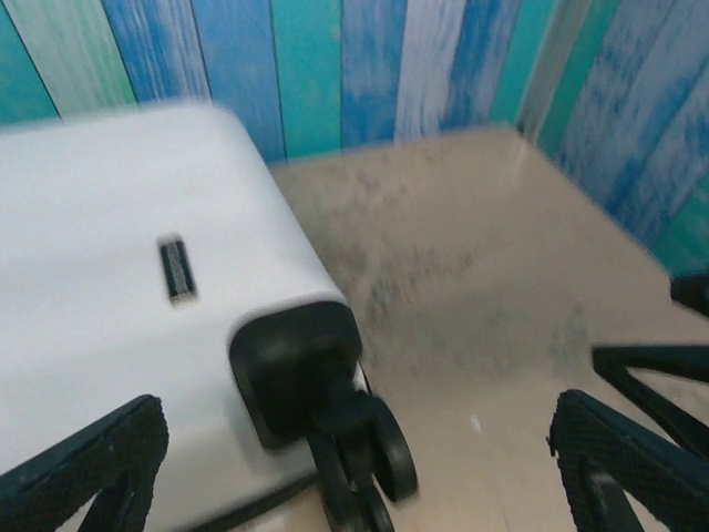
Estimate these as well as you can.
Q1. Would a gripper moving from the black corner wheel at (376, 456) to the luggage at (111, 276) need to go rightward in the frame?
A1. No.

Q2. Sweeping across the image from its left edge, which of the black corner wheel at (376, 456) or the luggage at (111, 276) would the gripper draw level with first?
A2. The luggage.

